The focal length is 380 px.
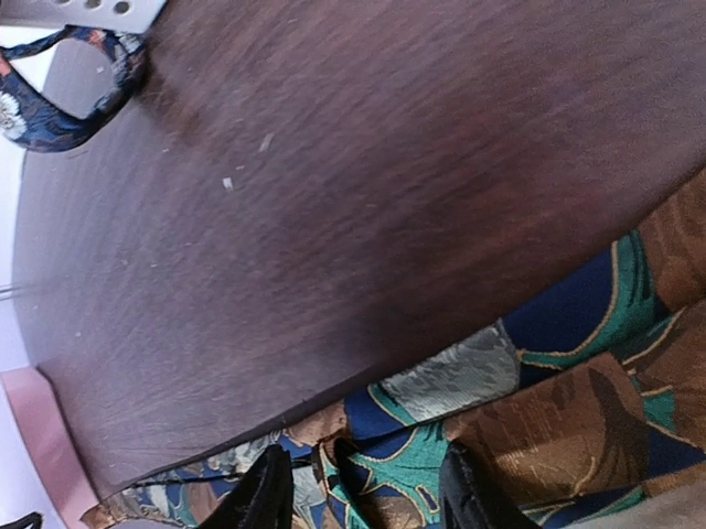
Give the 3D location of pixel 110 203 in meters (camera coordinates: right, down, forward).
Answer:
(-0.149, -0.035, 0.189)

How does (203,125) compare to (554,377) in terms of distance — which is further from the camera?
(203,125)

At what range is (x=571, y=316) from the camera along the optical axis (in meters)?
0.076

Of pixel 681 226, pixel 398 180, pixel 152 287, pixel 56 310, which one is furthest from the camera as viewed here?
pixel 56 310

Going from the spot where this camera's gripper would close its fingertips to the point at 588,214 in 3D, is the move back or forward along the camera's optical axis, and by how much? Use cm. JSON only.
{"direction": "back", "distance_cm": 1.9}

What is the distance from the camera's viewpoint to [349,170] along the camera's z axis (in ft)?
0.339

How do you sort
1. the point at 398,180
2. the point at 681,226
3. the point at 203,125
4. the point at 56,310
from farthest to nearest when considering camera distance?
the point at 56,310 → the point at 203,125 → the point at 398,180 → the point at 681,226

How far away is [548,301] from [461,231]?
0.027 meters

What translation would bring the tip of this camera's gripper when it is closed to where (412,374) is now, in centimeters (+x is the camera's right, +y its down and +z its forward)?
(1.3, -2.3, 0.9)

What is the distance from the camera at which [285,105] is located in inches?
4.40

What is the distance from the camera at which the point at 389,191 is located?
0.322 ft

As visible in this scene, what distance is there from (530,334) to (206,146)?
0.130 metres

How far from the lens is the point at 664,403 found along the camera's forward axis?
0.207 feet

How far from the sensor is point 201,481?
0.587 ft

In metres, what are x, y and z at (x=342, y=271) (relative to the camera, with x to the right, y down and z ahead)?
(-0.005, 0.003, 0.110)

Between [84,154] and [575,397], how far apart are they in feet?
0.993

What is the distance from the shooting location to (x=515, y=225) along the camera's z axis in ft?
0.271

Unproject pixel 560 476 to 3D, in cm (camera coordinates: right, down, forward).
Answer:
(5.3, 5.7, 7.8)

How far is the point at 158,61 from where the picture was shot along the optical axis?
14.8cm

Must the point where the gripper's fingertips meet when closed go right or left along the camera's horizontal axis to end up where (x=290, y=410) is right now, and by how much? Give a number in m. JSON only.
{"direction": "left", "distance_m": 0.027}

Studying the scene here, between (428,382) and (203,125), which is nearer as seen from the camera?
(428,382)

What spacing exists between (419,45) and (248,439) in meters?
0.163

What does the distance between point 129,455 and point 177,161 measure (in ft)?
0.882

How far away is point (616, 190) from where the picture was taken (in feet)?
0.227

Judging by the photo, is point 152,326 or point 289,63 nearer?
point 289,63

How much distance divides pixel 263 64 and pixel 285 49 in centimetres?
1.1

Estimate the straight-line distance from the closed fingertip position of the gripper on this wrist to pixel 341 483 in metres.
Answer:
0.029
